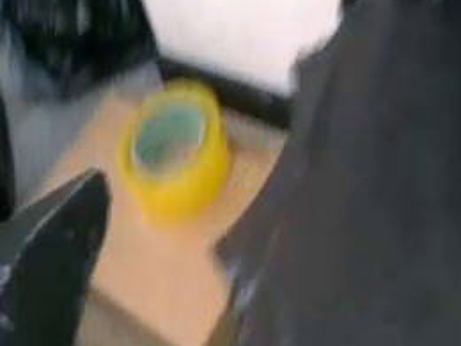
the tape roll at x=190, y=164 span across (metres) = 0.117
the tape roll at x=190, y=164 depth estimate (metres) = 0.599
